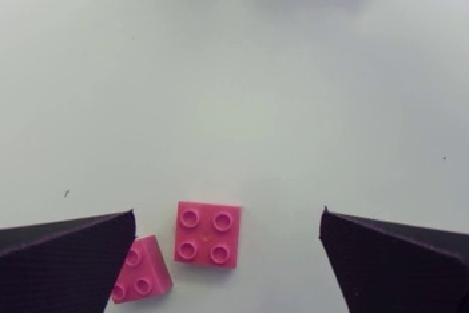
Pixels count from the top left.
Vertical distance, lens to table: 16.6 centimeters
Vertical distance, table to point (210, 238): 1.9 centimeters
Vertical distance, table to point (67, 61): 0.0 centimeters
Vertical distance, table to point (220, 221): 1.9 centimeters
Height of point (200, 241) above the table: 1.9 centimeters
